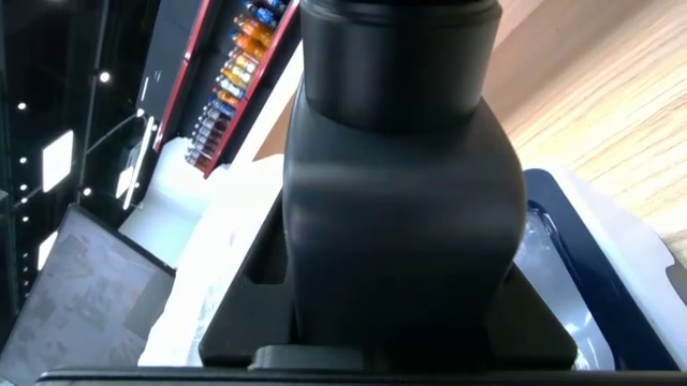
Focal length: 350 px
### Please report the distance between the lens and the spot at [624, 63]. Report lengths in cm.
about 22.7 centimeters

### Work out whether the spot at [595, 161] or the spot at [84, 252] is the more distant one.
the spot at [84, 252]

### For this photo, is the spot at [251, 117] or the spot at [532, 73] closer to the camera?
the spot at [532, 73]

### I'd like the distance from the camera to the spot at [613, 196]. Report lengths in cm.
about 18.8 centimeters

